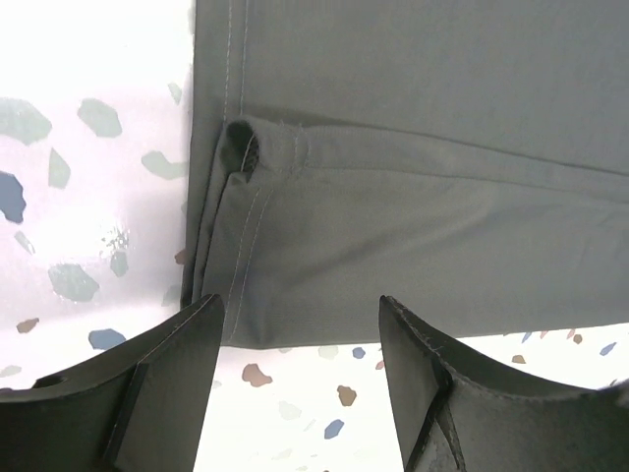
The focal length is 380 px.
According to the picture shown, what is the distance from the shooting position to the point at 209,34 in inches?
5.78

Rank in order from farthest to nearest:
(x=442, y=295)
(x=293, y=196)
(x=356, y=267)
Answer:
1. (x=442, y=295)
2. (x=356, y=267)
3. (x=293, y=196)

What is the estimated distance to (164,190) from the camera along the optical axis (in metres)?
0.160

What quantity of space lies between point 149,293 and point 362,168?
0.377ft

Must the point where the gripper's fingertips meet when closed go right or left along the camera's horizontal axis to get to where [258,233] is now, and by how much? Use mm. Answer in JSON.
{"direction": "left", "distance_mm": 21}

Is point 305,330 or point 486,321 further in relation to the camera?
point 486,321

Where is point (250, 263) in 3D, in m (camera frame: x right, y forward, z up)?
(-0.034, 0.183, -0.011)

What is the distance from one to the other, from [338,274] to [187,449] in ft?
0.376

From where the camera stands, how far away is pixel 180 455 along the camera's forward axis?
4.03 inches

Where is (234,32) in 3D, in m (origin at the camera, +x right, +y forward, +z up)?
(-0.034, 0.149, 0.081)

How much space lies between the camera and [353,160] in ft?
0.605

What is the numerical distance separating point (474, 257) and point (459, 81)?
10.3 cm

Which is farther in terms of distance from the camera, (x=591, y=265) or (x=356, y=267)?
(x=591, y=265)

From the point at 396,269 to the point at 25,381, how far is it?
184 millimetres

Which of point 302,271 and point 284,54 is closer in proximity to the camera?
point 284,54

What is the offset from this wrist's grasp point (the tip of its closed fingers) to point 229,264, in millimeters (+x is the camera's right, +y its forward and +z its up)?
(-34, 30, 13)

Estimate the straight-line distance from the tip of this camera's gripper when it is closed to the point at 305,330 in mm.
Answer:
66

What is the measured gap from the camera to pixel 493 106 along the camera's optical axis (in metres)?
0.203

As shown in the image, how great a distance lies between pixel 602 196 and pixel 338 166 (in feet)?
0.639

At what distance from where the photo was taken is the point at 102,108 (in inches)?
5.62

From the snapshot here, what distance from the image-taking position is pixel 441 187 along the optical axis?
0.680 feet

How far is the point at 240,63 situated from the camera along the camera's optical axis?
15.4 cm

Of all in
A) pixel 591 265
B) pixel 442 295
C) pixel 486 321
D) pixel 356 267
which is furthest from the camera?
pixel 591 265

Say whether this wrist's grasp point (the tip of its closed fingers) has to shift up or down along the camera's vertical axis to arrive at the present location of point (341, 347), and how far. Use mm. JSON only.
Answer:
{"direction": "down", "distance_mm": 38}

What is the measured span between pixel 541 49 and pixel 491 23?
3.7 centimetres

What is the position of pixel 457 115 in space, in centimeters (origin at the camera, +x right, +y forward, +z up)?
(7.1, 19.7, 6.4)

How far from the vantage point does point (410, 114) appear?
0.615 ft
